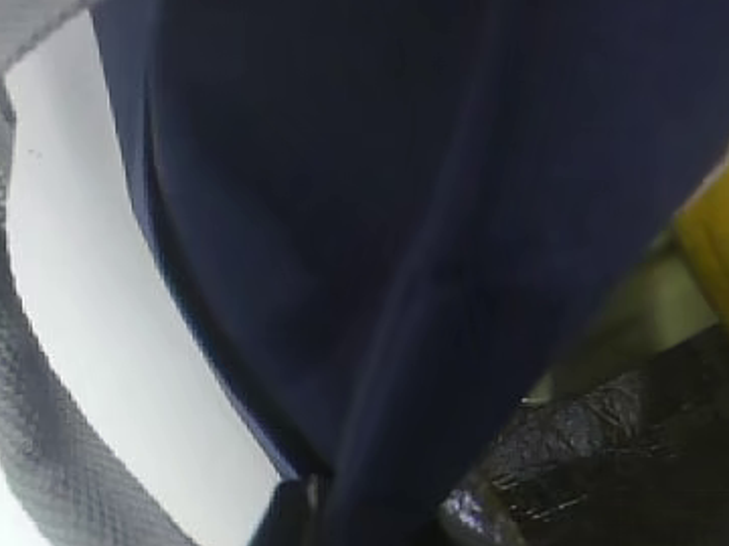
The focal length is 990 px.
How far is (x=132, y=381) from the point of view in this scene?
0.299 meters

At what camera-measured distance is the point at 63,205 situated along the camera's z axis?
0.288 metres

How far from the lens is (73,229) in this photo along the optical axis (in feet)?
0.949

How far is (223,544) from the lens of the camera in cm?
31.2

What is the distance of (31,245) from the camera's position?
0.287 m
